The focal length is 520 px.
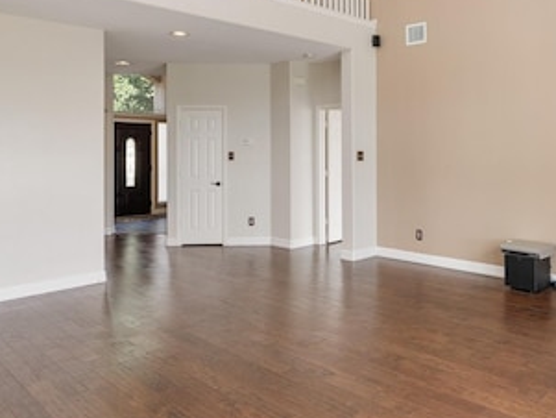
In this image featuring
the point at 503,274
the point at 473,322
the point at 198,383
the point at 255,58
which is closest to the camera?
the point at 198,383

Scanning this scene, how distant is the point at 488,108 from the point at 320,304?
106 inches

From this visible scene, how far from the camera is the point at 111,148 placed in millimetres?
9761

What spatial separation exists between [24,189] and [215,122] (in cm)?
297

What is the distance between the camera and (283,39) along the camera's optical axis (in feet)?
19.0

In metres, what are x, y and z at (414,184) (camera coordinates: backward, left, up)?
(-6.12, -1.66, 0.30)

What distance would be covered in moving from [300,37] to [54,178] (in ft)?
9.42

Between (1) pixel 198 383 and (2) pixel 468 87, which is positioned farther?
(2) pixel 468 87

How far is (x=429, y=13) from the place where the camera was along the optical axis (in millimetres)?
5752

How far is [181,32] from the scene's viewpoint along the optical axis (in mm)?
5520

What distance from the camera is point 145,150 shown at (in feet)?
38.4

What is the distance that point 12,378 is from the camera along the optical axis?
361cm

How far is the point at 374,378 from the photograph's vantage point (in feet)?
10.5

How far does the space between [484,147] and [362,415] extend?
354 cm

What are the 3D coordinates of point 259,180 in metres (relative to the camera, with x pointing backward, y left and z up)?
(-7.80, 0.22, 0.44)

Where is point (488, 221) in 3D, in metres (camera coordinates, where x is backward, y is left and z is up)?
(-5.38, -2.28, -0.13)

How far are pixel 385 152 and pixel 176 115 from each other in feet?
10.3

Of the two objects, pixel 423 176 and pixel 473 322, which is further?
pixel 423 176

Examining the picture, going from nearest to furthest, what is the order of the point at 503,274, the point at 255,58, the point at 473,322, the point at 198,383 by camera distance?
the point at 198,383 → the point at 473,322 → the point at 503,274 → the point at 255,58

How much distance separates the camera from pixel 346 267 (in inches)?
242

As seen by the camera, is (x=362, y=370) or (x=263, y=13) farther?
(x=263, y=13)

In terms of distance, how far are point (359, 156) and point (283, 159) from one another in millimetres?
1450

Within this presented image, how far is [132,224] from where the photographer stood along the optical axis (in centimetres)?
1051
